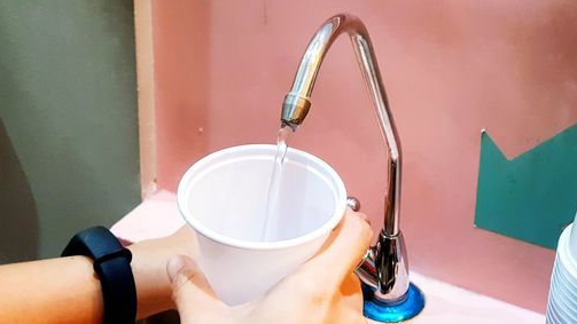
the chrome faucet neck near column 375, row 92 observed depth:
85.0 centimeters.
